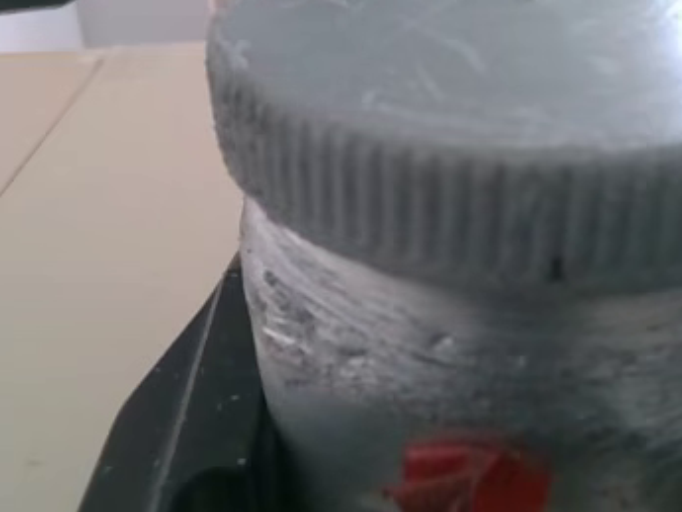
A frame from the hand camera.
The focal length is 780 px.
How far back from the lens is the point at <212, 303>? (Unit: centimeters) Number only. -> 7.7
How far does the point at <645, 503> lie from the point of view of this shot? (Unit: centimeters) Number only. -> 5.9
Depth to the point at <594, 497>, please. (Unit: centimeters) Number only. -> 5.8
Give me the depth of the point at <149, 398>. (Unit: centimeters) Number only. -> 6.8
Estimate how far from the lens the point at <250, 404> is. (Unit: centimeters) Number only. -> 6.5
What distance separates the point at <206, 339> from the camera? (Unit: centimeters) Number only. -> 7.2
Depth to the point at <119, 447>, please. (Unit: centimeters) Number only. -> 6.4
